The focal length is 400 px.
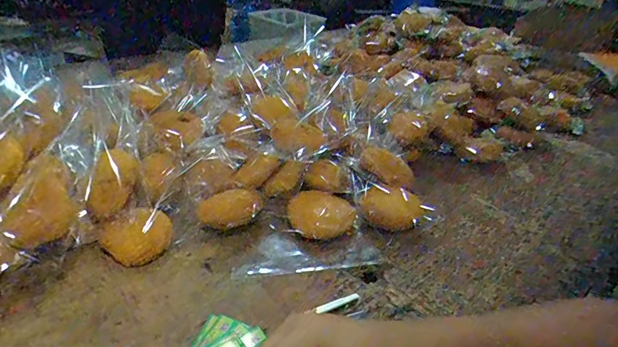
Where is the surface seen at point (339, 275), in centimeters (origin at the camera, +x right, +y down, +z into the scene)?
(3.7, 12.2, 47.9)

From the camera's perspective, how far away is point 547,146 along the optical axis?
0.765 meters

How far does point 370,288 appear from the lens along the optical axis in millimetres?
463

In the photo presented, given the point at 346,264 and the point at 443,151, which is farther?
the point at 443,151

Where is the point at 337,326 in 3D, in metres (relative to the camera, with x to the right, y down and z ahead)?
(0.030, 0.159, 0.413)

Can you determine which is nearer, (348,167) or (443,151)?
(348,167)

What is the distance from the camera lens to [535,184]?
69.3 cm

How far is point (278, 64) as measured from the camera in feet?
2.863

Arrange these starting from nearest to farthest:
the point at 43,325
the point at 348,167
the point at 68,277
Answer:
the point at 43,325, the point at 68,277, the point at 348,167

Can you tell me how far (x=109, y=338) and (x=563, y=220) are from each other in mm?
608

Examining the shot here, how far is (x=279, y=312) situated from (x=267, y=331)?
26mm

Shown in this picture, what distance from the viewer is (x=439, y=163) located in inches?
29.01

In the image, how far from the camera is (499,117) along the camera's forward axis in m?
0.864

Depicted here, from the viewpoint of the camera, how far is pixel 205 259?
496 mm

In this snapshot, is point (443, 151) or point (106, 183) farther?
point (443, 151)

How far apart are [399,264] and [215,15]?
0.648m

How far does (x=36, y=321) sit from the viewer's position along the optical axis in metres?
0.411

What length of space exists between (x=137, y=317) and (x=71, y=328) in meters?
0.064

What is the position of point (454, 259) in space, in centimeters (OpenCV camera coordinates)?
(18.5, 11.0, 50.8)

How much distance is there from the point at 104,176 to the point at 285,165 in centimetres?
23.3

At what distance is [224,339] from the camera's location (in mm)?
393

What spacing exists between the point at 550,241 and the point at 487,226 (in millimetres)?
88

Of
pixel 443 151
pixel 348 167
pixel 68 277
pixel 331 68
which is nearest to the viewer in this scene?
pixel 68 277
